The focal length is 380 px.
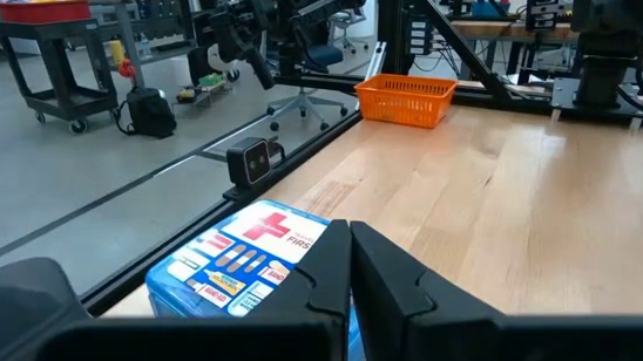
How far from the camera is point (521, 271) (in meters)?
0.321

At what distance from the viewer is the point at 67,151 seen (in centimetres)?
275.5

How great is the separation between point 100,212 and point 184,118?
151.0 centimetres

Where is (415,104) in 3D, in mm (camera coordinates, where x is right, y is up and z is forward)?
(151, 121, 606)

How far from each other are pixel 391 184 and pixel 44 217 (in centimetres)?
215.6

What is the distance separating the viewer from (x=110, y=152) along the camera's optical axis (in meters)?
2.710

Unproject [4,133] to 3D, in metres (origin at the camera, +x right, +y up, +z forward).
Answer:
(-2.702, 0.404, 3.165)

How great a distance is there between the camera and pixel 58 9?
8.945 ft

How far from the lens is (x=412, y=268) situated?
74 millimetres

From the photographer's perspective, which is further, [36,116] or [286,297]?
[36,116]

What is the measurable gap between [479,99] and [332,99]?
2802 millimetres

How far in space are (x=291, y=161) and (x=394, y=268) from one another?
17.71 inches

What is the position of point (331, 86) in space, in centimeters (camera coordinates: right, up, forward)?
(2.3, 21.4, 85.8)

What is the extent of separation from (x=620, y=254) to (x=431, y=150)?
0.261 metres

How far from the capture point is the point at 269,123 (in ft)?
10.328

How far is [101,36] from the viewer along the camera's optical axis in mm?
3098

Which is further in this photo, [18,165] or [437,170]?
[18,165]

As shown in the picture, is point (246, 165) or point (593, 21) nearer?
point (246, 165)

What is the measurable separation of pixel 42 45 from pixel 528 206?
3563 millimetres

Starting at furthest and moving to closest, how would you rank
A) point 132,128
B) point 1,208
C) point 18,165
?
point 132,128
point 18,165
point 1,208

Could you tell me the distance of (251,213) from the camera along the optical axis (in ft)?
1.062

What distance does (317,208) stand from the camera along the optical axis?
1.371 feet

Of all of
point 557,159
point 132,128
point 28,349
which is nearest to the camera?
point 28,349
